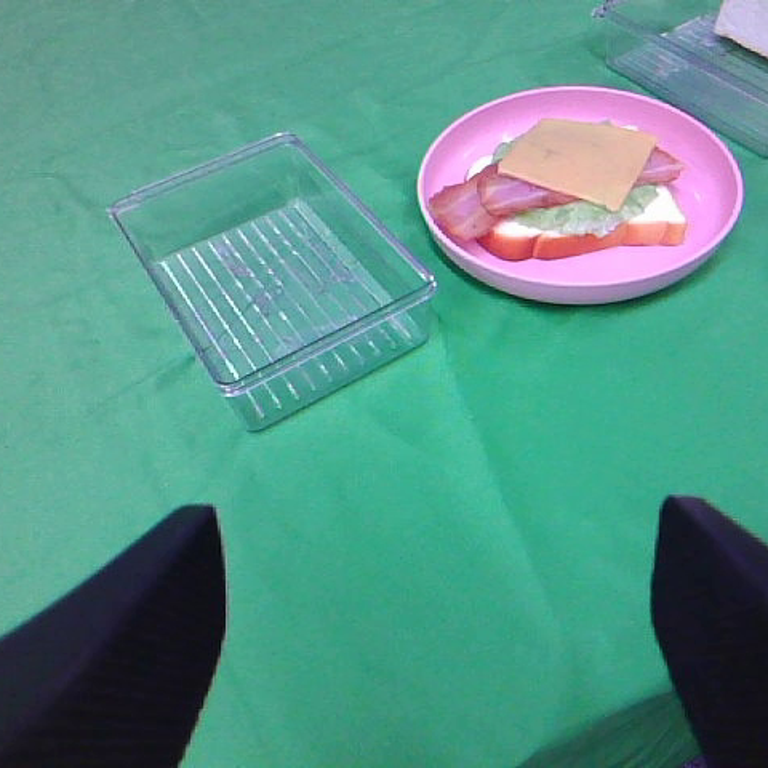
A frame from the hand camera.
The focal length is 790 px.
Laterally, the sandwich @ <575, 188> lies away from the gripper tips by 9.6 cm right.
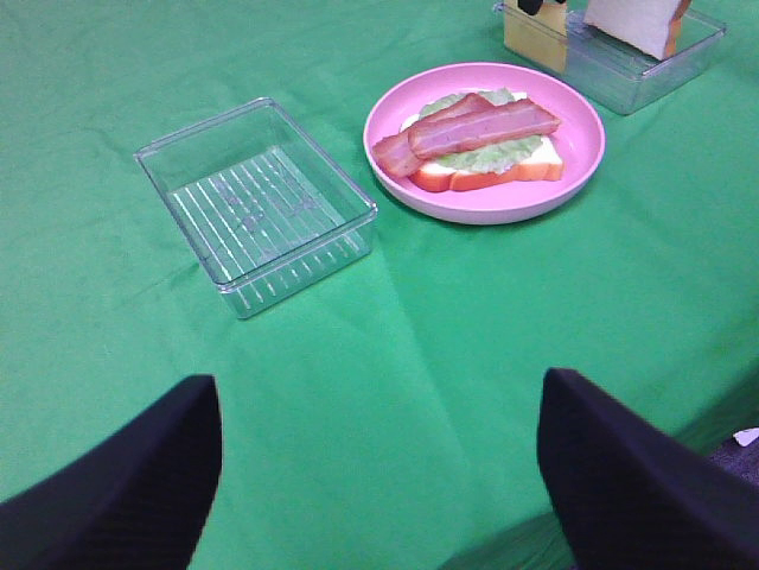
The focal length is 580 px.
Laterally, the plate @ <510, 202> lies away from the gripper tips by 11.9 cm right.
